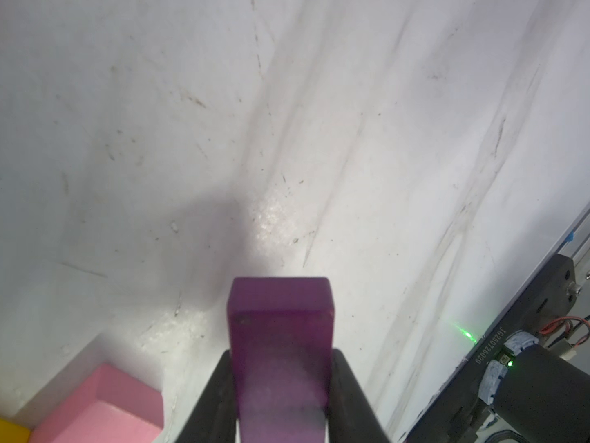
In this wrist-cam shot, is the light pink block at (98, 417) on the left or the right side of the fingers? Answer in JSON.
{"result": "left"}

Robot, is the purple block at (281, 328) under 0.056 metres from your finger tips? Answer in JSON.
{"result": true}

